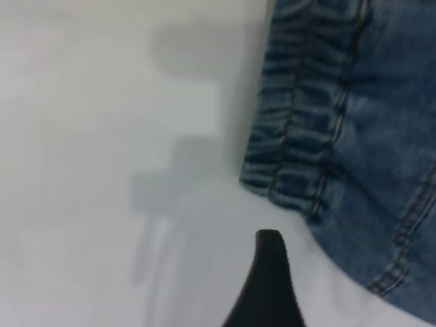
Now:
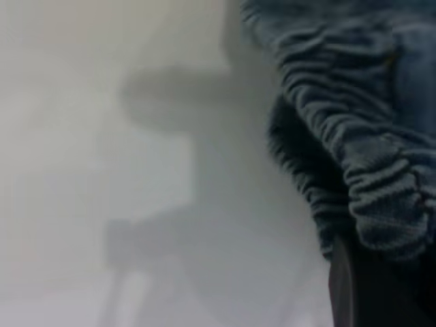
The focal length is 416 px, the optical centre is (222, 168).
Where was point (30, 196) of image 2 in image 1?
[72, 76]
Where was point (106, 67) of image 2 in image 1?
out of view
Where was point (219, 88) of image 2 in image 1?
out of view
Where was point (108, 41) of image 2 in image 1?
out of view
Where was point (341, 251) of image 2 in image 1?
on the gripper
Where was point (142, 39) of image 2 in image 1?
out of view
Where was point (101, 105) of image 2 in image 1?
out of view
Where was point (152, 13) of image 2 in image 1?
out of view
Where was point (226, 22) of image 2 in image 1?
out of view
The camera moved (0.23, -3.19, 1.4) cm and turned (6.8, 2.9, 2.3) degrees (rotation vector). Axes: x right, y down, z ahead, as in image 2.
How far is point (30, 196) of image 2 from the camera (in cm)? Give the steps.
Match in image 1: (72, 76)
Lens distortion: small
With the camera's turn undone = (72, 76) rotated by (-6.8, -2.9, -2.3) degrees = (48, 132)
Shift in y = 132 - 196 = -64 px
Pixels from centre = 132 - 168 = -36 px
Depth = (focal length * move down - pixels from centre * move ahead) / shift = (416 * (-3.19) - (-36) * 1.4) / (-64) = (-1327.04 - (-50.4)) / (-64) = -1276.64 / (-64) = 19.9 cm
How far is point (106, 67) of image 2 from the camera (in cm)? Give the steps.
Match in image 1: out of view, so can't triangulate
Depth ≈ 20.1 cm
